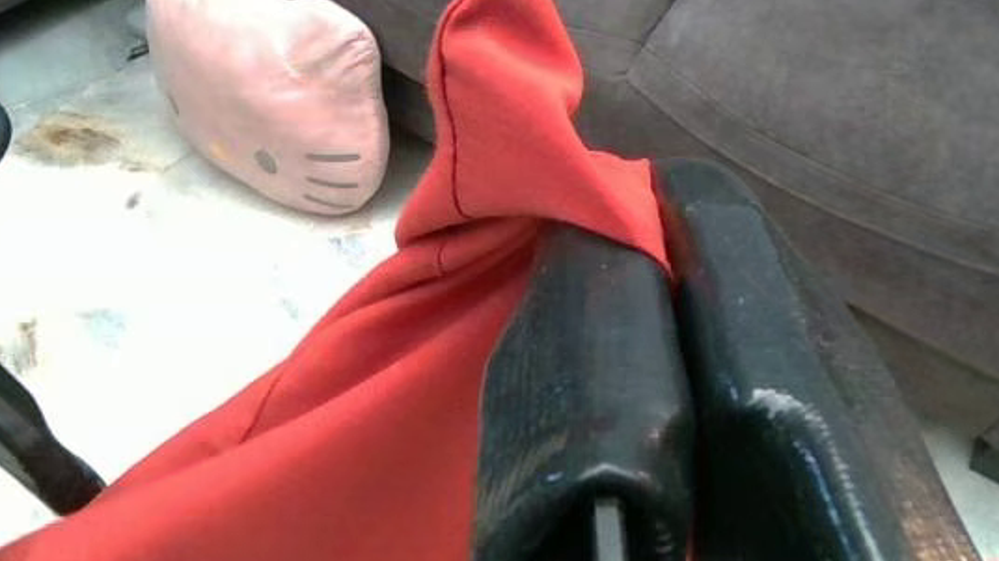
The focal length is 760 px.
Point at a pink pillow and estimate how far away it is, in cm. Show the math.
Position in the image: (265, 75)
Edge pixels: (148, 18), (389, 146)
Size in pixels = √((389 - 148)² + (146 - 18)²) = 273 px
Real size ≈ 37.4 cm
Depth = focal length · real size / size in pixels = 760 · 37.4 / 273 = 104.1 cm
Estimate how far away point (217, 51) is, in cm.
99.0
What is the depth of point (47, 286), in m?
1.043
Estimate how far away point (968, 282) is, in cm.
69.0
